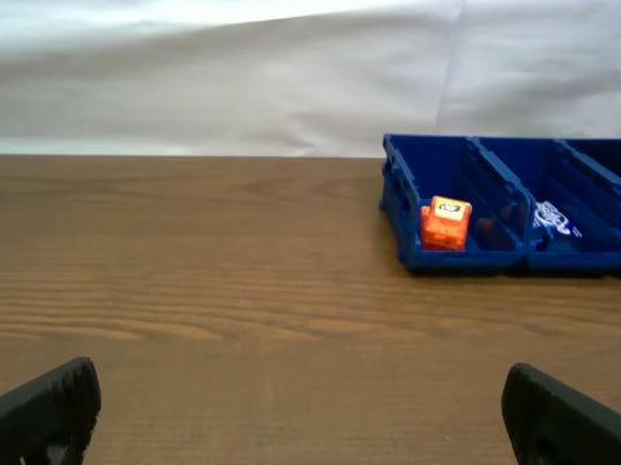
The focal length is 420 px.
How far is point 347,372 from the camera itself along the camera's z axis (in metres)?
0.298

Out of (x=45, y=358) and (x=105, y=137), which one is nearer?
(x=45, y=358)

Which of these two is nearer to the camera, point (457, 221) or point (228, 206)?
point (457, 221)

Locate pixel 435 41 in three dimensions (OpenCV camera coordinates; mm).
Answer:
(155, -237, 527)

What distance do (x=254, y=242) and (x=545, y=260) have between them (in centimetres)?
26.9

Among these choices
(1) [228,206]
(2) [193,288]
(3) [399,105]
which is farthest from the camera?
(3) [399,105]

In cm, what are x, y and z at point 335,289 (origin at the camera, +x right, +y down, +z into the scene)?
(2.2, 5.1, 37.1)

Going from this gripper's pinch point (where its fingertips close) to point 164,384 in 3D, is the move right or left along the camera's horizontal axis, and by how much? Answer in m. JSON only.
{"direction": "left", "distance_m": 0.095}

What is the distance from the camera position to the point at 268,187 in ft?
1.731

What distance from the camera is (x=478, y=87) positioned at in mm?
563

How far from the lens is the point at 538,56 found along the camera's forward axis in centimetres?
54.6

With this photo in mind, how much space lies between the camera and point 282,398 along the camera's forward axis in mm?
277

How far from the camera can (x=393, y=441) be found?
25.7cm

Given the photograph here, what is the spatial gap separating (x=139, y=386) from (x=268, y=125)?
397mm

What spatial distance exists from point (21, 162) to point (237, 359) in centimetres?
47.7

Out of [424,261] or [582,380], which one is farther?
[424,261]

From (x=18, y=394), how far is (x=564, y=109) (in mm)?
684

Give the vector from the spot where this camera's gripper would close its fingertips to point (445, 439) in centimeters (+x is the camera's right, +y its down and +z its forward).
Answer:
(8.7, 9.2, 16.3)

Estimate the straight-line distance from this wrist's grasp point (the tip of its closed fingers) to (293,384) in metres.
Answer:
0.202

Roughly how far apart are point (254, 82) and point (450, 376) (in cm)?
42.2

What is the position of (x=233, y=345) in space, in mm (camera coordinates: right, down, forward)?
(-58, 85, 313)

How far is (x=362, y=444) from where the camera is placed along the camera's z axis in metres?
0.254

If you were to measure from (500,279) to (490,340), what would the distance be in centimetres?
8.3

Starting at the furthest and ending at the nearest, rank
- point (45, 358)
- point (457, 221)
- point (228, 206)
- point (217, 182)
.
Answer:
point (217, 182)
point (228, 206)
point (457, 221)
point (45, 358)

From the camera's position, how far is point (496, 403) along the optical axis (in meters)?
0.283

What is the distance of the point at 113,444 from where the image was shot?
24.3cm

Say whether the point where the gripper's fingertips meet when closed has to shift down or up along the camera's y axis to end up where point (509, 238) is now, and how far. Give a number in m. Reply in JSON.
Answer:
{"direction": "up", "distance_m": 0.031}
